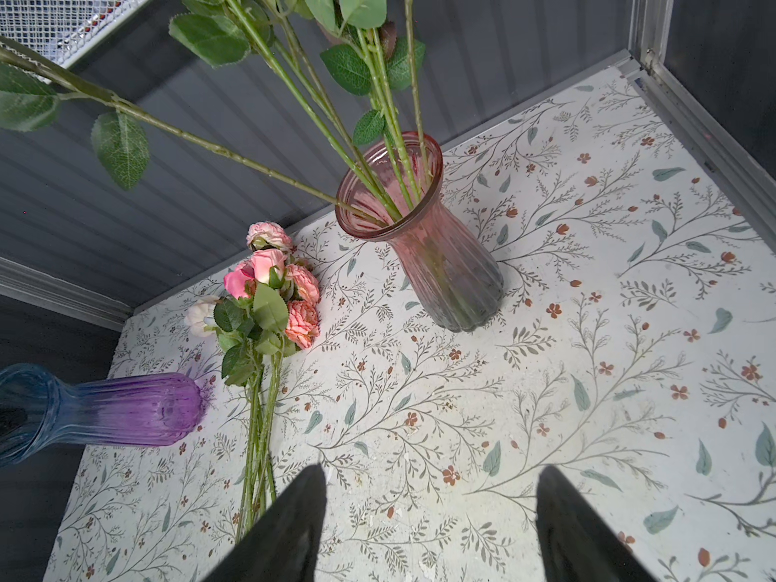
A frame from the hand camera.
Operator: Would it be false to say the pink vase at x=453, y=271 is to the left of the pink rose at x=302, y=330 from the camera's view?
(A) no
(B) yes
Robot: B
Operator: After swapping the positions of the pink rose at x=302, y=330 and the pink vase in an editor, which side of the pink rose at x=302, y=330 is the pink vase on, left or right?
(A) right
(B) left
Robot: B
